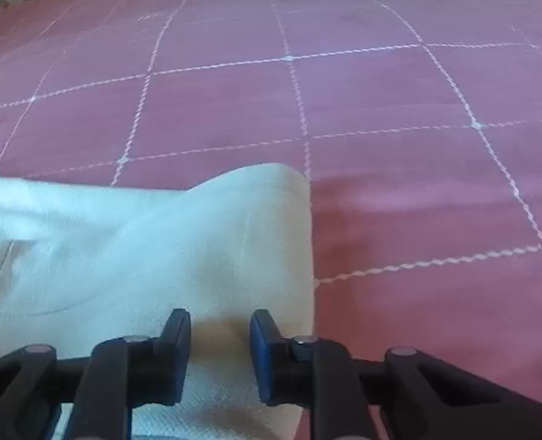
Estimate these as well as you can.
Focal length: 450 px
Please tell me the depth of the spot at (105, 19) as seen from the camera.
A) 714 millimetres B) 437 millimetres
A

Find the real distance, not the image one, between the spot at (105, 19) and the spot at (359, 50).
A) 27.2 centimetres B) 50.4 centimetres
B

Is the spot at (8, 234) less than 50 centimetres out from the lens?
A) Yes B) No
A

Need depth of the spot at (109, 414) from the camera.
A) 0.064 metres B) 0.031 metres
A

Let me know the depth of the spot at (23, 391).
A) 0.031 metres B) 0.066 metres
B

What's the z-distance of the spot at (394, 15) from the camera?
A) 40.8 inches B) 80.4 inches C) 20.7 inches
C

